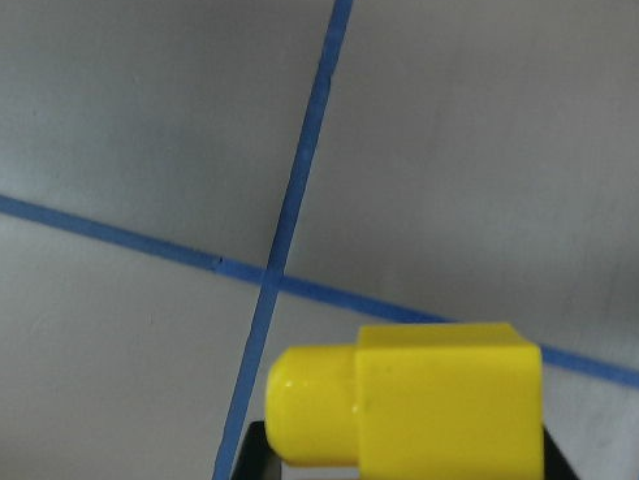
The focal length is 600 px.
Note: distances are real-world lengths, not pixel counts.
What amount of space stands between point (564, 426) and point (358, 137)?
0.203m

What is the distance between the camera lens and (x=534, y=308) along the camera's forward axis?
0.337 m

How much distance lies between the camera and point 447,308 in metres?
0.340

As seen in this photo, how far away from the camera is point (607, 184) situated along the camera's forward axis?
13.03 inches

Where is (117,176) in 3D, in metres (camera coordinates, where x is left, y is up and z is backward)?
(0.113, 0.036, -0.346)

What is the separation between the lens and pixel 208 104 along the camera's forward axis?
1.118 ft

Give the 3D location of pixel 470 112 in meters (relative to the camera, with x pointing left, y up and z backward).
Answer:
(-0.085, 0.072, -0.333)

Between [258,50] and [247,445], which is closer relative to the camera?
[247,445]

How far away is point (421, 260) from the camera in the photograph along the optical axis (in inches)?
13.37

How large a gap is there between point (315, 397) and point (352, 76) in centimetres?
23.6

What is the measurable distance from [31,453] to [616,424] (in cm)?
33.7

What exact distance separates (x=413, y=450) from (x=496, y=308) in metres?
0.222

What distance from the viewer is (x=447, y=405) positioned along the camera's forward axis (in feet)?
0.427

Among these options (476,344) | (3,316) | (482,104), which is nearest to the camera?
(476,344)

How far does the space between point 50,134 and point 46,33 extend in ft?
0.185

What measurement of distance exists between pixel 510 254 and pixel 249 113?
0.551 ft

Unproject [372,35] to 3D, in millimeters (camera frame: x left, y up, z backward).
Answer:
(-30, 114, -334)

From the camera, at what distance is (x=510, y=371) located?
0.423 ft

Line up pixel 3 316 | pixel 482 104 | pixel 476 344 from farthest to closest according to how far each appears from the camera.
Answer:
pixel 3 316
pixel 482 104
pixel 476 344

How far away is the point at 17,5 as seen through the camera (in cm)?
34.4

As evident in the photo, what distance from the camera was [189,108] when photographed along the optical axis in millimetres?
342

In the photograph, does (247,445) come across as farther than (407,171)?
No

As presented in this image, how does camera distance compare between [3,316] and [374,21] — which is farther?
[3,316]
